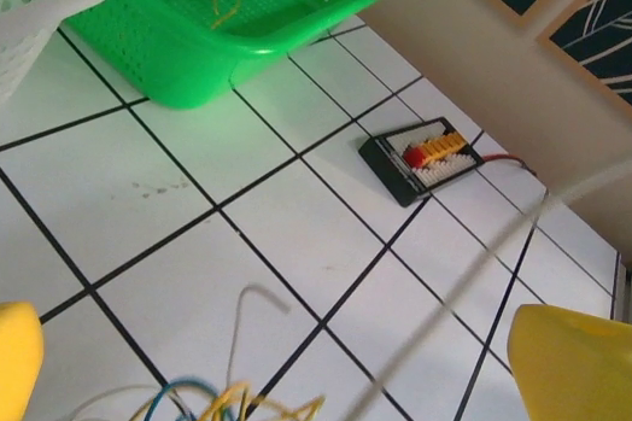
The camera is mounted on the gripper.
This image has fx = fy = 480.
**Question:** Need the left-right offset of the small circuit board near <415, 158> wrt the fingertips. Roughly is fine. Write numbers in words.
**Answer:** right: thirteen centimetres

